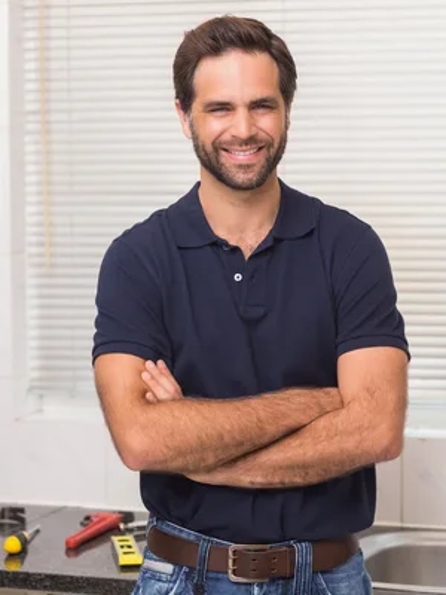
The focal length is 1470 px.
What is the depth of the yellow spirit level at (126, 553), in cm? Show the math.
Opposite edges: (126, 534), (126, 567)
Real size parallel to the image plane ~ 6.3 cm
Size in the image = 567 - 534 = 33 px
Distance from the camera = focal length * real size / size in the image = 1470 * 6.3 / 33 = 280.6 cm
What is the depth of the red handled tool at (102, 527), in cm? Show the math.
Opposite edges: (64, 546), (132, 513)
Real size parallel to the image plane ~ 15.5 cm
Size in the image = sqrt((132 - 64)**2 + (546 - 513)**2) = 76 px
Distance from the camera = focal length * real size / size in the image = 1470 * 15.5 / 76 = 299.8 cm
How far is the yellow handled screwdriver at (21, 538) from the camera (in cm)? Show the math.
Opposite edges: (2, 544), (39, 531)
Real size parallel to the image plane ~ 7.7 cm
Size in the image = sqrt((39 - 2)**2 + (544 - 531)**2) = 39 px
Distance from the camera = focal length * real size / size in the image = 1470 * 7.7 / 39 = 290.2 cm
